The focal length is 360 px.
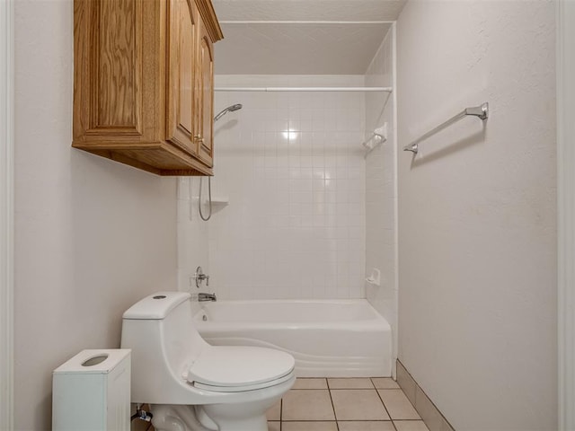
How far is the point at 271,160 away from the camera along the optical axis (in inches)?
128

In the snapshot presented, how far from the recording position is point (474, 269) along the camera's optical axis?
1382mm

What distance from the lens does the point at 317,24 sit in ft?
7.94

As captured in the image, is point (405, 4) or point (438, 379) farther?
point (405, 4)

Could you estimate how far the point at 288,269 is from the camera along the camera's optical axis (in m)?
3.25

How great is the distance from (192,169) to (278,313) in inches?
66.4

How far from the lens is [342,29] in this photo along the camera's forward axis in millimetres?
2473

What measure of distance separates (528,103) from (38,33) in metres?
1.46

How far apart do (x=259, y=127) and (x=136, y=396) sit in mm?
2406

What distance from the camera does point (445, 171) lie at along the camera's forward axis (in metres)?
1.64

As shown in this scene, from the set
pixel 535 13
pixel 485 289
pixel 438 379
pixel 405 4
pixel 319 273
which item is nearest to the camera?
pixel 535 13

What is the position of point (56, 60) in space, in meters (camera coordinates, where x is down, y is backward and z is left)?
(-0.49, -1.14, 0.73)

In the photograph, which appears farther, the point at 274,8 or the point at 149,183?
the point at 274,8

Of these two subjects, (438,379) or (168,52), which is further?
(438,379)

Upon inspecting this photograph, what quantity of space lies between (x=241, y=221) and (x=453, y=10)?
224 cm

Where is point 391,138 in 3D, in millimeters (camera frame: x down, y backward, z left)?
(-529, -2498, -714)

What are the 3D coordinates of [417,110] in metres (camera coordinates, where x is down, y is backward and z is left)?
(-0.58, -2.02, -0.72)

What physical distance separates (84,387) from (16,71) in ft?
2.95

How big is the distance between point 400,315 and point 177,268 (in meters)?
1.47

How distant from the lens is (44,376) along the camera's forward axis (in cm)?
108

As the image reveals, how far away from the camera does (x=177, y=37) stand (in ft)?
4.39

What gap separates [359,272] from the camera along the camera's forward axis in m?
3.26

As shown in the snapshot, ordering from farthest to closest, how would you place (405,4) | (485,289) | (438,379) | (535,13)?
(405,4), (438,379), (485,289), (535,13)
